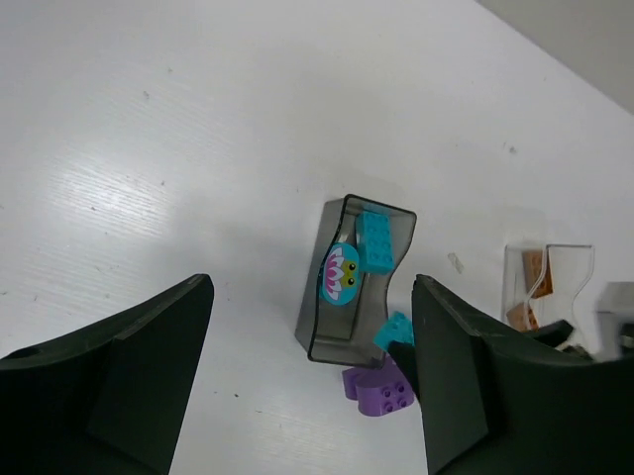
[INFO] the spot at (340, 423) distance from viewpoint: 44 centimetres
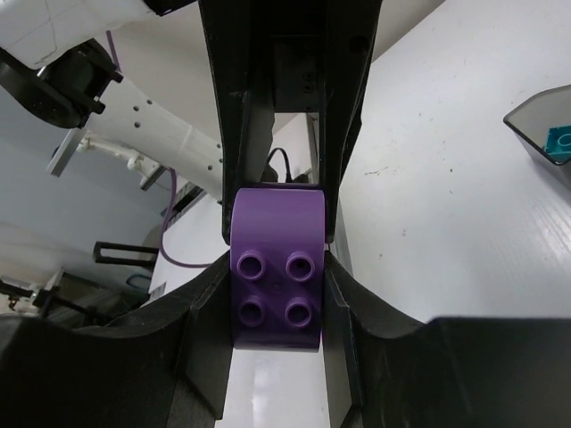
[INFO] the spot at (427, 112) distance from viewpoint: 50 centimetres
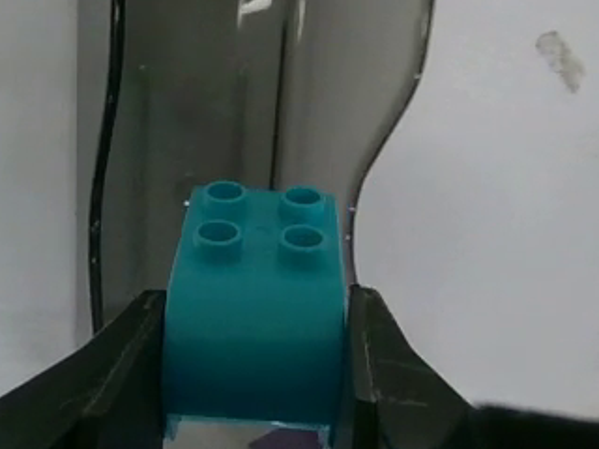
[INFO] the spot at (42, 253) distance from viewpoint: 22 centimetres
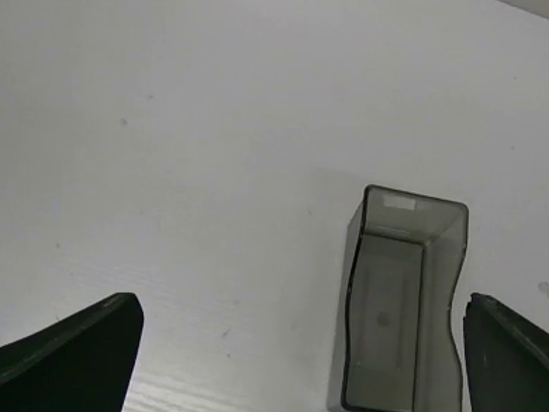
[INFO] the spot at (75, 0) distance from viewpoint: 51 centimetres
